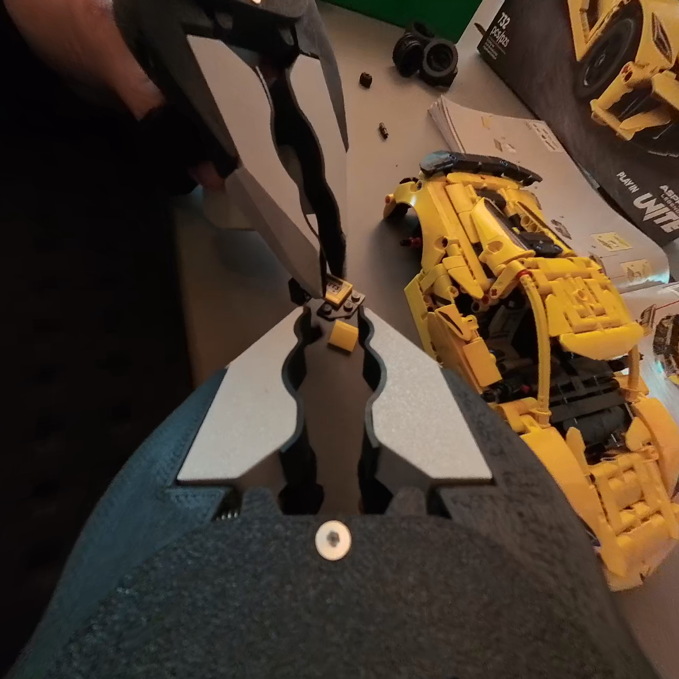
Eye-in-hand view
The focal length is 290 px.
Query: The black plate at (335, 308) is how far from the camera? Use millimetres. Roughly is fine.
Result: About 149 millimetres.
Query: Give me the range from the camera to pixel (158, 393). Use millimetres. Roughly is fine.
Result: 127 millimetres.
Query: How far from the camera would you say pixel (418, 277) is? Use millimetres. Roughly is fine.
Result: It's 199 millimetres away.
